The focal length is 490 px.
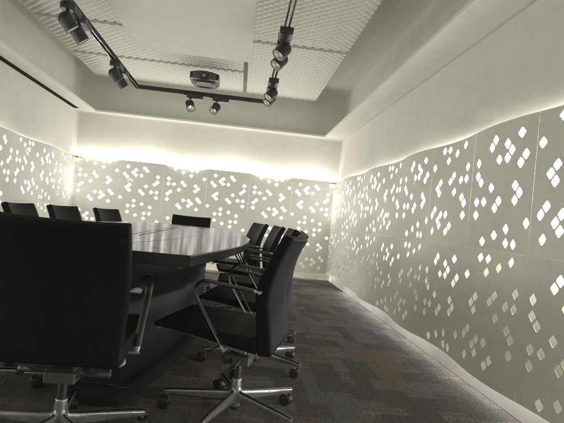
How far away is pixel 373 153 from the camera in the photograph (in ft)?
17.3

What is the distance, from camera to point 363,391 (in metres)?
2.43

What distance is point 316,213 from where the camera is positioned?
273 inches

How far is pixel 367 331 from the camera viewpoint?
3.86 m

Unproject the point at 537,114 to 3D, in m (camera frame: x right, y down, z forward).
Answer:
(1.16, -0.44, 2.21)

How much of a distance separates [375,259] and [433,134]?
140 cm

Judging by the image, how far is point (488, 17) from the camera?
2674 millimetres

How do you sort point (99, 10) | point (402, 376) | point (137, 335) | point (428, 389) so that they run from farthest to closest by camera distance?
point (99, 10)
point (402, 376)
point (428, 389)
point (137, 335)

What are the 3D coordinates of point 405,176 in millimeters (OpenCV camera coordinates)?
(991, -280, 3914)

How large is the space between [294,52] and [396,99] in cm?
116

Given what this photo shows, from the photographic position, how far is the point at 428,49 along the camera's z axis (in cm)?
321

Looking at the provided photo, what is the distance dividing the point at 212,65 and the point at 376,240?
2.77 m

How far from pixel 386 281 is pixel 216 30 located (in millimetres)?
2433

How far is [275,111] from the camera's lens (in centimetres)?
702

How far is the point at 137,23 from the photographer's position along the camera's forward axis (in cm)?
362

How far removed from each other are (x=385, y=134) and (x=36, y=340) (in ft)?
13.2

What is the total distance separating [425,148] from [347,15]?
1.24m

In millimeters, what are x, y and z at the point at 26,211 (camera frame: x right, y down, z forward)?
(-1717, 2, 3285)

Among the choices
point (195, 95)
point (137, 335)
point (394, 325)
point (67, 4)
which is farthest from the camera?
point (195, 95)

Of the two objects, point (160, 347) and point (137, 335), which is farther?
point (160, 347)

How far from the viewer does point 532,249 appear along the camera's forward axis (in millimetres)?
2139

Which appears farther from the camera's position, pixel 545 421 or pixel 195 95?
pixel 195 95

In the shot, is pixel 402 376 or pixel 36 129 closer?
pixel 402 376
